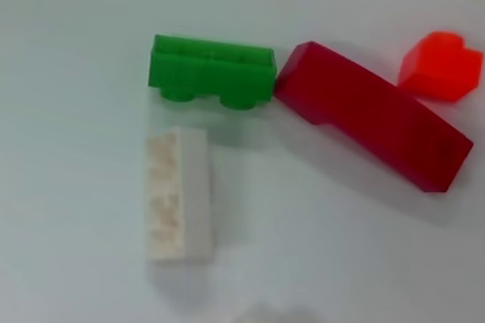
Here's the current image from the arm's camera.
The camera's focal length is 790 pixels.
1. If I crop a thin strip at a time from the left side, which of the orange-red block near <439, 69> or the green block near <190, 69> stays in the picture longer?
The orange-red block.
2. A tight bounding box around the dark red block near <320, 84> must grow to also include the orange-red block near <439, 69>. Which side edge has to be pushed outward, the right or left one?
Right.
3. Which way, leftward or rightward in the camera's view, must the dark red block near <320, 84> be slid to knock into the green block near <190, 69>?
Leftward.
